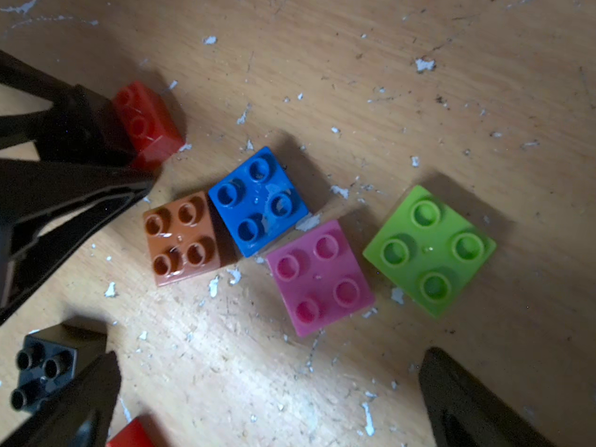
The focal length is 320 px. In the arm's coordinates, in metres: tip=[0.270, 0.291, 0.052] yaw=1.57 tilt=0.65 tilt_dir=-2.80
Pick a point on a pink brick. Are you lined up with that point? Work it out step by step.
Pink brick: pixel (317, 273)
Spot straight below the gripper: (288, 327)
Offset right in the picture ~ 0.014 m
Offset up in the picture ~ 0.024 m
Picture right, in the arm's axes = (cos(yaw), sin(yaw)) = (cos(1.57), sin(1.57)) = (0.001, 1.000)
Picture up, in the arm's axes = (-sin(yaw), cos(yaw)) = (-1.000, 0.001)
Move = offset right * picture right + offset up * picture up = 0.014 * (0.001, 1.000) + 0.024 * (-1.000, 0.001) = (-0.024, 0.014) m
Goal = tip + move = (0.270, 0.291) + (-0.024, 0.014) = (0.246, 0.305) m
Distance to move = sqrt((-0.024)**2 + 0.014**2) = 0.028 m
Lined up (within 0.02 m)? 0.028 >= 0.02, so no
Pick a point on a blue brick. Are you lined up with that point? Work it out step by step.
Blue brick: pixel (261, 207)
Spot straight below the gripper: (288, 327)
Offset right in the picture ~ -0.007 m
Offset up in the picture ~ 0.048 m
Picture right, in the arm's axes = (cos(yaw), sin(yaw)) = (cos(1.57), sin(1.57)) = (0.001, 1.000)
Picture up, in the arm's axes = (-sin(yaw), cos(yaw)) = (-1.000, 0.001)
Move = offset right * picture right + offset up * picture up = -0.007 * (0.001, 1.000) + 0.048 * (-1.000, 0.001) = (-0.048, -0.007) m
Goal = tip + move = (0.270, 0.291) + (-0.048, -0.007) = (0.222, 0.284) m
Distance to move = sqrt((-0.048)**2 + (-0.007)**2) = 0.049 m
Lined up (within 0.02 m)? 0.049 >= 0.02, so no
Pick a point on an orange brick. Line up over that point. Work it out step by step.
Orange brick: pixel (179, 226)
Spot straight below the gripper: (288, 327)
Offset right in the picture ~ -0.044 m
Offset up in the picture ~ 0.040 m
Picture right, in the arm's axes = (cos(yaw), sin(yaw)) = (cos(1.57), sin(1.57)) = (0.001, 1.000)
Picture up, in the arm's axes = (-sin(yaw), cos(yaw)) = (-1.000, 0.001)
Move = offset right * picture right + offset up * picture up = -0.044 * (0.001, 1.000) + 0.040 * (-1.000, 0.001) = (-0.040, -0.044) m
Goal = tip + move = (0.270, 0.291) + (-0.040, -0.044) = (0.230, 0.247) m
Distance to move = sqrt((-0.040)**2 + (-0.044)**2) = 0.059 m
Lined up before the move (within 0.02 m)? 0.059 >= 0.02, so no
